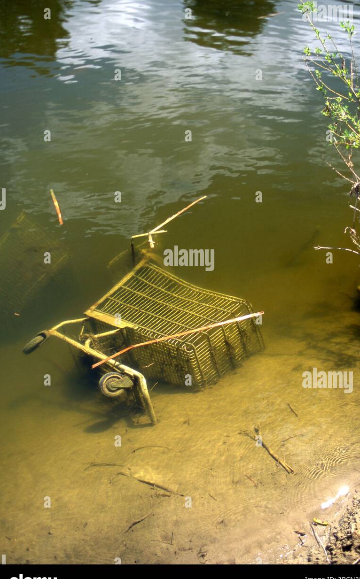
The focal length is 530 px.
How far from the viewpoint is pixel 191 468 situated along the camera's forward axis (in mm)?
3879

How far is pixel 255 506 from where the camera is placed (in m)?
3.50

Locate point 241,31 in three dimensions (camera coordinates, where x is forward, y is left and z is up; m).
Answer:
(11.21, -1.31, 5.48)

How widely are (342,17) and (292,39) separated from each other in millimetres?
2251

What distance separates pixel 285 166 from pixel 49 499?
521 cm

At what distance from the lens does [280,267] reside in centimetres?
592

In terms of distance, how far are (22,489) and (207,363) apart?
1753 millimetres

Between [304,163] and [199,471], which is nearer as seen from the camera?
[199,471]

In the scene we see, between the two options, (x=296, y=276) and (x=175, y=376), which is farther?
(x=296, y=276)

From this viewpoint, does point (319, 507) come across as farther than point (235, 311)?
No

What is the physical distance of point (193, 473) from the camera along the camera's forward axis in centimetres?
384

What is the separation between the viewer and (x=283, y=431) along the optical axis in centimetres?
402

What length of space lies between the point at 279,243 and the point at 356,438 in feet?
9.50

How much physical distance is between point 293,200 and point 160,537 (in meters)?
4.56

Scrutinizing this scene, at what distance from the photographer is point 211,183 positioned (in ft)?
22.9

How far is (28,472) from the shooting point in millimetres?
4174

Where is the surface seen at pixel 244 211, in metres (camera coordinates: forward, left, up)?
(6.64, -0.80, 0.98)

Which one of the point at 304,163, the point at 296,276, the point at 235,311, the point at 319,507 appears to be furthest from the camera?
the point at 304,163

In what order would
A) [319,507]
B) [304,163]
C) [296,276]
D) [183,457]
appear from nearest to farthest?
[319,507] < [183,457] < [296,276] < [304,163]

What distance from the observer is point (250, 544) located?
10.7ft

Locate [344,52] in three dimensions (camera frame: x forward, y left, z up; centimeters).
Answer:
(990, -310, 446)

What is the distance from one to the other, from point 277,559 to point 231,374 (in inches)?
69.1

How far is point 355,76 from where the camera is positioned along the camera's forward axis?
8.76 m
